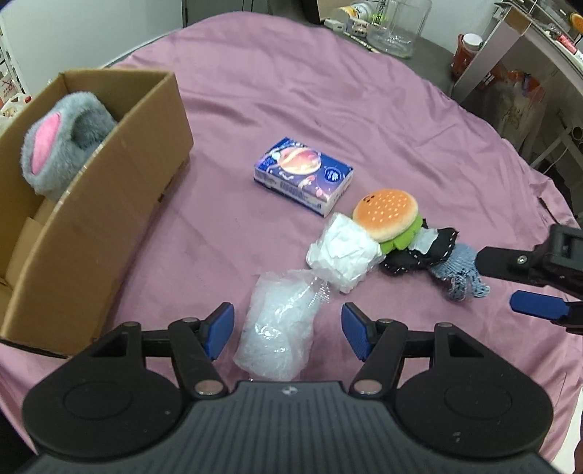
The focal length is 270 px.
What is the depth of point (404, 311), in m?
0.181
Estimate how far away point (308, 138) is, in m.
0.248
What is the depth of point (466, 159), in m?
0.268
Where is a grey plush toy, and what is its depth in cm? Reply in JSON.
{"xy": [75, 117], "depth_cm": 13.5}
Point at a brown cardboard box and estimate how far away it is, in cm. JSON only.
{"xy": [65, 254], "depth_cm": 10.3}
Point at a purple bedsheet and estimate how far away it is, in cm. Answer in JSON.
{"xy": [258, 79], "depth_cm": 28.6}
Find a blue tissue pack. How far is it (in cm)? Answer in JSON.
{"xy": [292, 168], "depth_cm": 20.8}
